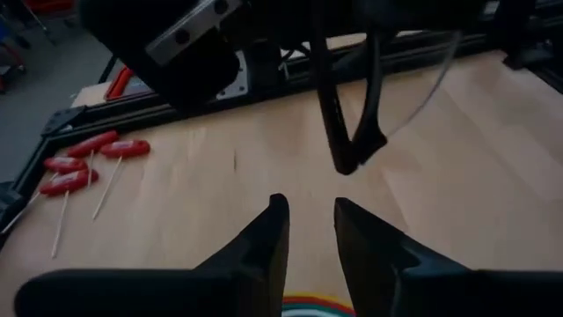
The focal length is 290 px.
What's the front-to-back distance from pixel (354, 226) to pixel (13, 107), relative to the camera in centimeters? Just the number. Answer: 202.7
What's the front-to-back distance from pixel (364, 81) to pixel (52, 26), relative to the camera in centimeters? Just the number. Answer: 235.3
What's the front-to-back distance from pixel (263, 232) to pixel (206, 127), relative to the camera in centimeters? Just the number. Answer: 35.6
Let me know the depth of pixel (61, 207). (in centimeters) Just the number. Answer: 37.8
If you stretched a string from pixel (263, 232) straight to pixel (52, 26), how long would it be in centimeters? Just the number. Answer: 378.6
